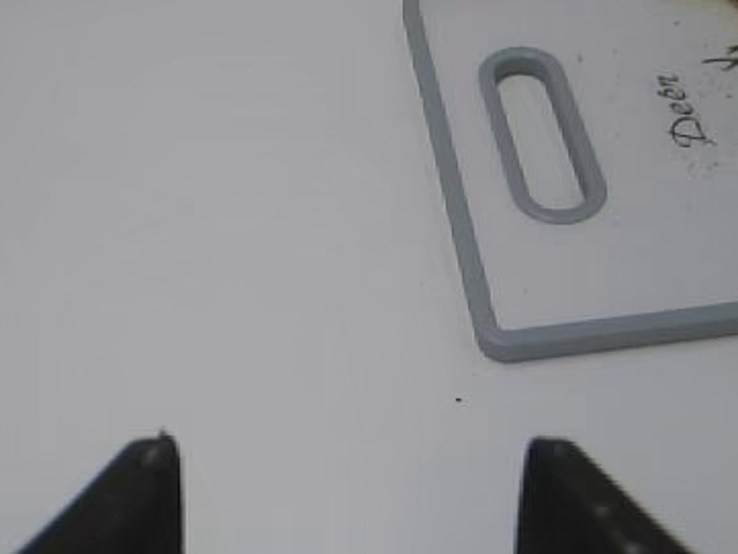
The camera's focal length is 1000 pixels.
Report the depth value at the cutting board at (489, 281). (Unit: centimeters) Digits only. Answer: 40.9
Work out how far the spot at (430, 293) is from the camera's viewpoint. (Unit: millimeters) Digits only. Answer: 413
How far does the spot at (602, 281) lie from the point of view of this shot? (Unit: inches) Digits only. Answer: 16.0
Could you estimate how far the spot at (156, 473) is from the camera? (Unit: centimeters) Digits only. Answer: 10.5
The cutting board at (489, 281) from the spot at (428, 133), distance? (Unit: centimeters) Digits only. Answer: 9.1
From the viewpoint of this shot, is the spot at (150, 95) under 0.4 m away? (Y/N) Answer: N
